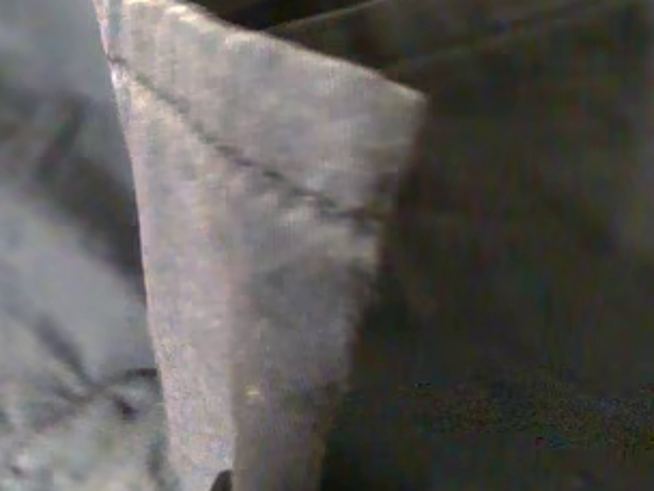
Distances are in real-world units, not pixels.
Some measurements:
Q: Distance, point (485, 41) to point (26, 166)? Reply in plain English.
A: The vector from point (485, 41) to point (26, 166) has a length of 10.9 cm.
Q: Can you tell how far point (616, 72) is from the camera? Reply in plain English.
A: The camera sees point (616, 72) at a depth of 14.6 cm.
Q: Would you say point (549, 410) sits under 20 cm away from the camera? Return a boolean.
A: true
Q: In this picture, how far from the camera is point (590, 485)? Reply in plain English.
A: Measured from the camera, point (590, 485) is 14.3 cm away.
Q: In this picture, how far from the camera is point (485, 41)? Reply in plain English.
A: Point (485, 41) is at a depth of 14.8 cm.
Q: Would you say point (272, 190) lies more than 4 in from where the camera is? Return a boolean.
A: true
